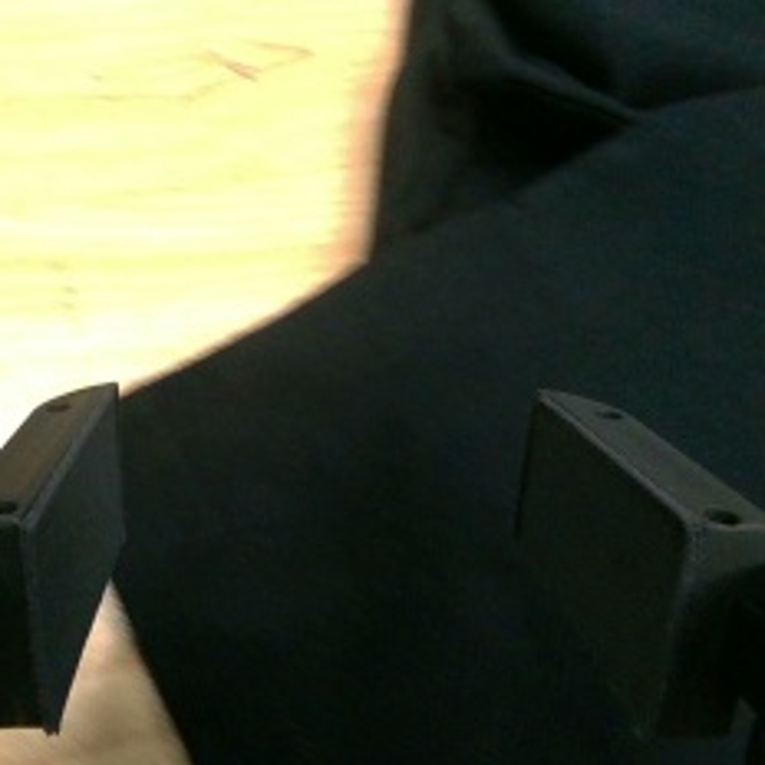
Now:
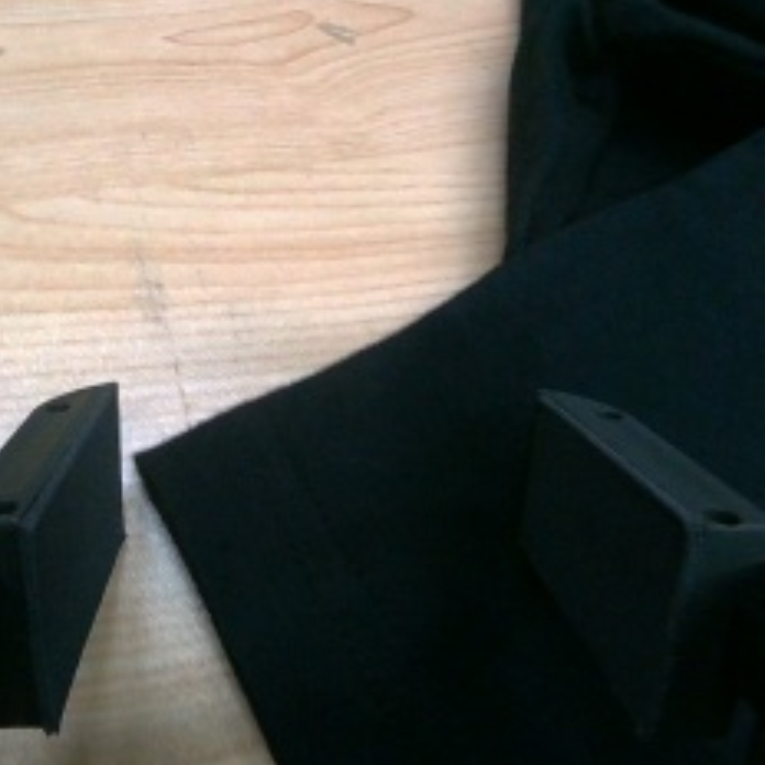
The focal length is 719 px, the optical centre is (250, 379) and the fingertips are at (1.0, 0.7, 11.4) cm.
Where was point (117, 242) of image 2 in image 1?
[40, 254]
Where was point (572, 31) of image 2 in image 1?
[433, 71]
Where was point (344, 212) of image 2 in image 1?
[240, 227]
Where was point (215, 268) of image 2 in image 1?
[126, 276]
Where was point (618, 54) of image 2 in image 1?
[468, 91]
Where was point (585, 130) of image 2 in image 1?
[442, 155]
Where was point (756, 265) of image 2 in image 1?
[569, 266]
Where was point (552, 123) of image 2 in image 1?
[411, 150]
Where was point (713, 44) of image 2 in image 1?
[541, 84]
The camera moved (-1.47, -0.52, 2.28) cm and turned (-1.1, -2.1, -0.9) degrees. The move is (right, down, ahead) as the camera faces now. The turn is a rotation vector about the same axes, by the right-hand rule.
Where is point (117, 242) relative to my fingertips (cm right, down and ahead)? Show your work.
Match in image 1: (40, 254)
Lens distortion: small
Without the rotation = (40, 254) rotated by (1.1, 2.1, 0.9) degrees = (70, 238)
Shift in x = 70 - 117 = -47 px
Pixels from centre = 70 - 250 = -180 px
Depth = (focal length × move right - pixels from centre × move ahead) / shift = (719 × (-1.47) - (-180) × 2.28) / (-47) = (-1056.93 - (-410.4)) / (-47) = -646.53 / (-47) = 13.8 cm
Right of the camera = (x - centre x) × depth / focal length = (117 - 250) × 13.8 / 719 = -2.6 cm
Down from the camera = (y - centre y) × depth / focal length = (242 - 379) × 13.8 / 719 = -2.6 cm
From the fingertips = (right, down, depth) - fingertips = (-2.6, -2.6, 13.8) - (1.0, 0.7, 11.4) = (-3.6, -3.3, 2.4) cm
Is that point where the fingertips would close? no
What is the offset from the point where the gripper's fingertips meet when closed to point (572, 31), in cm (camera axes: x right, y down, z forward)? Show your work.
Match in image 1: (433, 71)
Lens distortion: small
Without the rotation = (433, 71) rotated by (1.1, 2.1, 0.9) degrees = (468, 54)
Shift in x = 468 - 572 = -104 px
Pixels from centre = 468 - 250 = 218 px
Depth = (focal length × move right - pixels from centre × move ahead) / shift = (719 × (-1.47) - 218 × 2.28) / (-104) = (-1056.93 - 497.04) / (-104) = -1553.97 / (-104) = 14.9 cm
Right of the camera ≈ 6.8 cm
Down from the camera ≈ -7.4 cm
From the fingertips = (right, down, depth) - fingertips = (6.8, -7.4, 14.9) - (1.0, 0.7, 11.4) = (5.8, -8.1, 3.5) cm
Is that point where the fingertips would close? no
